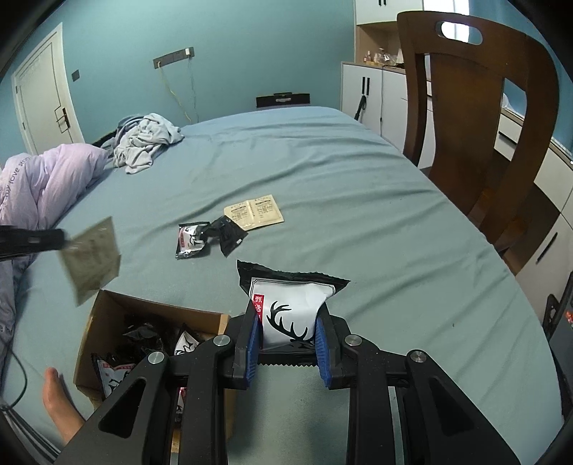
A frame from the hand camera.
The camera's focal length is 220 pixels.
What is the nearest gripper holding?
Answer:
It is holding a black and white packet with a dark antler-like design.
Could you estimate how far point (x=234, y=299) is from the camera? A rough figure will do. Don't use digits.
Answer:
two hundred seventy-one millimetres
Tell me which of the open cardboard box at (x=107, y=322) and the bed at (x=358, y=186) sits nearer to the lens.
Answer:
the open cardboard box
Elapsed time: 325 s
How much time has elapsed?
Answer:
The elapsed time is 325 seconds.
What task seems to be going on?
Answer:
Small packets seem to be being moved between the bed and a box.
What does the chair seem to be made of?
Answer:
Dark brown wood
